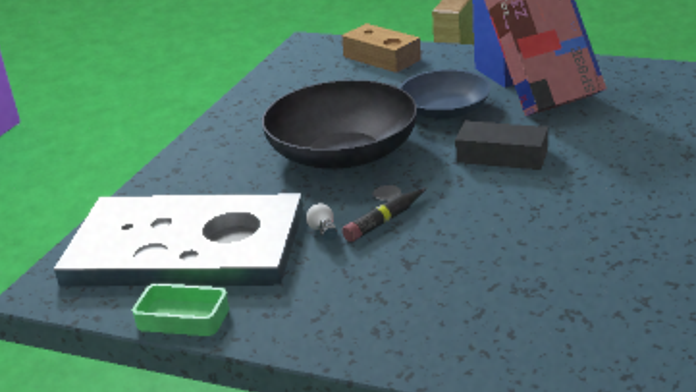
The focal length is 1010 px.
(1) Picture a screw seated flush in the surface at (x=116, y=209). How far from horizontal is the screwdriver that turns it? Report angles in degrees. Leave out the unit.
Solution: 90
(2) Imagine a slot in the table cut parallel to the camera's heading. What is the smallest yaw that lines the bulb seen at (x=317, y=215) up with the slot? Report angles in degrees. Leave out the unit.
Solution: 15
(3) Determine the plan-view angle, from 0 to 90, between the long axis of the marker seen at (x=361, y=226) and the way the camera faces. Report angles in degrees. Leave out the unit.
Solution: 51
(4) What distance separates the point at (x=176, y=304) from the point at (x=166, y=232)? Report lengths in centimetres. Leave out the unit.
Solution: 8.5
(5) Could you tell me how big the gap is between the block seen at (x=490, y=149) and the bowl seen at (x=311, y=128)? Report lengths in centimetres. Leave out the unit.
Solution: 4.3
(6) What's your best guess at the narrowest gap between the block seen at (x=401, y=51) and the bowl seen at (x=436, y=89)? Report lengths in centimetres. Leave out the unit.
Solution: 6.3
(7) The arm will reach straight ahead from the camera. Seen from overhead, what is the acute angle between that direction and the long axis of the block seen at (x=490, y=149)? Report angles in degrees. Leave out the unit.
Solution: 68
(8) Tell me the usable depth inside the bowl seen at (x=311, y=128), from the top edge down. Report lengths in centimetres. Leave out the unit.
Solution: 4.0
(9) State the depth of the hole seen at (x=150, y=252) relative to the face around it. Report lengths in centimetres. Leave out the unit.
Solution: 0.3
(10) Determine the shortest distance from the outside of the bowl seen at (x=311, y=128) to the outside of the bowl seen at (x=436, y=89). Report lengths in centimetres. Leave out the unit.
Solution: 1.1
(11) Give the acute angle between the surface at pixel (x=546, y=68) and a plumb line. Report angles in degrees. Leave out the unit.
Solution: 36
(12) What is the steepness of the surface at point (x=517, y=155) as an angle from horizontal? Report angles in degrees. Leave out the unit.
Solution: 89
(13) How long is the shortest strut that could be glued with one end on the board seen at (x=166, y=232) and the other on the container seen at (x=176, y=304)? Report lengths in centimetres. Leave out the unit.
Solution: 1.9
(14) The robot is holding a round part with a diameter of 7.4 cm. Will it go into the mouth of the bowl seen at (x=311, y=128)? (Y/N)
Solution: Y.
